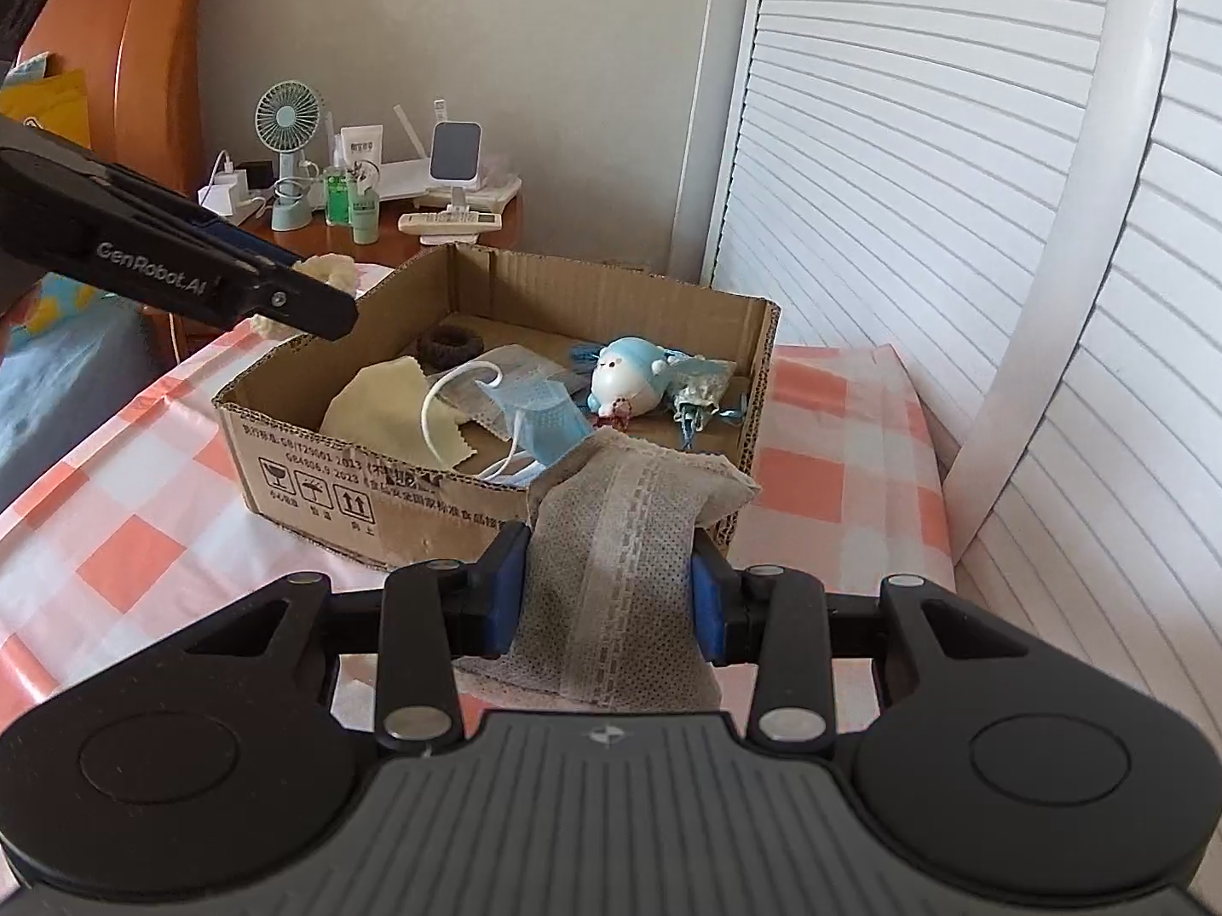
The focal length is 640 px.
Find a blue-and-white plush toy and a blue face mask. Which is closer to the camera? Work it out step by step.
Blue-and-white plush toy: pixel (630, 375), depth ≈ 37.4 cm
Blue face mask: pixel (544, 425), depth ≈ 25.0 cm
Compare the depths: 25.0 < 37.4
Answer: blue face mask
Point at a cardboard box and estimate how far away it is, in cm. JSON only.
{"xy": [360, 502], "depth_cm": 27.0}
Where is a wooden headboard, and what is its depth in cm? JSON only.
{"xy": [123, 56], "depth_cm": 62.5}
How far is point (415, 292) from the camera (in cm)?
44.0
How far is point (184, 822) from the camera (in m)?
0.036
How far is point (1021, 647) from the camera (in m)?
0.064
